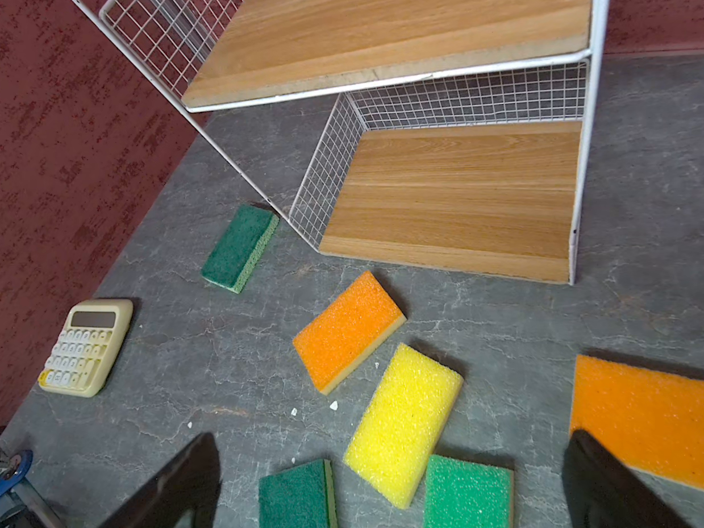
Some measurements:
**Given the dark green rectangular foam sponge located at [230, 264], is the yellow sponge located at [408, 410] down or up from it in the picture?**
Down.

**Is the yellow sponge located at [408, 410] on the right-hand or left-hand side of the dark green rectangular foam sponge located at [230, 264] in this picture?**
Right.

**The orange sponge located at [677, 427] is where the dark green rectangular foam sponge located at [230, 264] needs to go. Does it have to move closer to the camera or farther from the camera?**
Closer.

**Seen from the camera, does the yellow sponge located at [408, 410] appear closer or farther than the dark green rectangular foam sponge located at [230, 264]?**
Closer.

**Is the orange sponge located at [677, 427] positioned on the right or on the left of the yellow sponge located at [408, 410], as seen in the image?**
Right.

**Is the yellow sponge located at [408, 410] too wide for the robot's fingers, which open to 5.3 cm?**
Yes.

